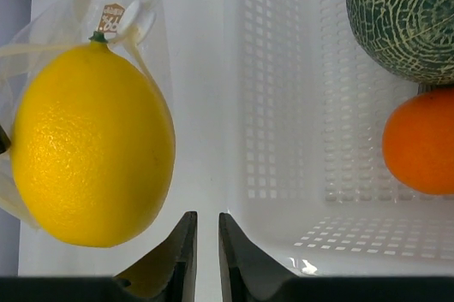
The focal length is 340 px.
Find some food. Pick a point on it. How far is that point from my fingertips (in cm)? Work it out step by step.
Where the fingertips would meet: at (206, 221), depth: about 14.9 cm
Food: at (92, 150), depth: about 11.6 cm
Forward = object depth - fingertip depth = 11.6 - 14.9 = -3.3 cm
Right of the fingertips: about -3.9 cm
Down from the fingertips: about -2.9 cm
Total distance = sqrt(forward^2 + right^2 + down^2) = sqrt((-3.3)^2 + (-3.9)^2 + (-2.9)^2) = 5.9 cm
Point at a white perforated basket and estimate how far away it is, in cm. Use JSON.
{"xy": [316, 197], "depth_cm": 32.9}
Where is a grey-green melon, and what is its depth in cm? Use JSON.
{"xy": [415, 17], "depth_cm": 17.9}
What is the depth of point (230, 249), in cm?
10.1
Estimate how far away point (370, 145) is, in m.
0.303
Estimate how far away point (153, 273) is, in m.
0.082
